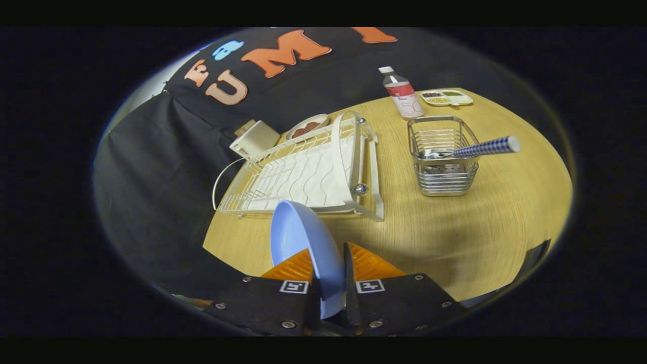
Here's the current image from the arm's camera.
At which pixel can you see a small divided snack tray, and how far away, in inches? Answer "n/a" if you can't see it.

(447, 97), 12.0 inches

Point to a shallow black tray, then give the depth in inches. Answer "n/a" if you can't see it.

n/a

Which one is more distant from the lens: the bottle or the point at (388, 98)? Answer in a sentence. Answer "n/a" if you can't see it.

The point at (388, 98) lies farther out.

